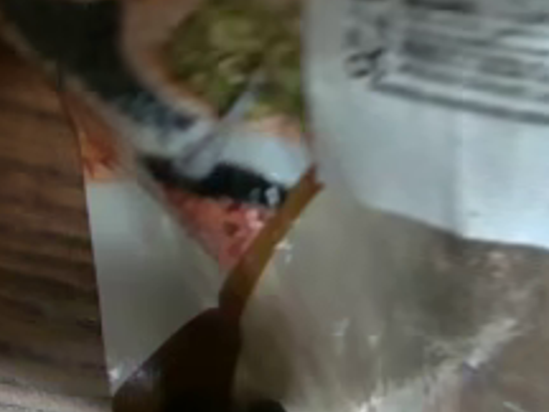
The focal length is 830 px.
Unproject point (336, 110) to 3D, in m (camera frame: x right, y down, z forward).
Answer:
(0.006, -0.009, 0.076)

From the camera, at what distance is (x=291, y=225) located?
84mm

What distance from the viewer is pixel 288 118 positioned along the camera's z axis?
0.08m

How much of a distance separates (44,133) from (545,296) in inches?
2.14

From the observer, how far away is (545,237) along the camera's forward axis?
0.276 feet

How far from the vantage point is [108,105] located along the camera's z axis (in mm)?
75

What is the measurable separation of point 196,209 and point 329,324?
0.066ft

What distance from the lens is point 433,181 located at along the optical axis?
0.08m

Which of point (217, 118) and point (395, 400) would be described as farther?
point (395, 400)

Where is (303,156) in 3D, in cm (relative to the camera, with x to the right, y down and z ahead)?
(0.3, -0.5, 7.9)

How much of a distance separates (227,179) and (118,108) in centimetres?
1.3

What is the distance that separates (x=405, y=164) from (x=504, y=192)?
0.01 meters

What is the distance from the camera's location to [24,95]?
7.4 centimetres

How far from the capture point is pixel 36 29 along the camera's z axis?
7.0 centimetres

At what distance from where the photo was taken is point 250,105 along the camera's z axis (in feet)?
0.25

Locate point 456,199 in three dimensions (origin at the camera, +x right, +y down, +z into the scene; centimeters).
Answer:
(1.7, -0.1, 8.1)

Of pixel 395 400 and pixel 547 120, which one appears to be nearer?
pixel 547 120

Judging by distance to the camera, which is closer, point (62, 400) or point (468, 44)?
point (468, 44)

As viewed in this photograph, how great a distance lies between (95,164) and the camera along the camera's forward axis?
0.08m

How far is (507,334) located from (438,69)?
0.114 ft
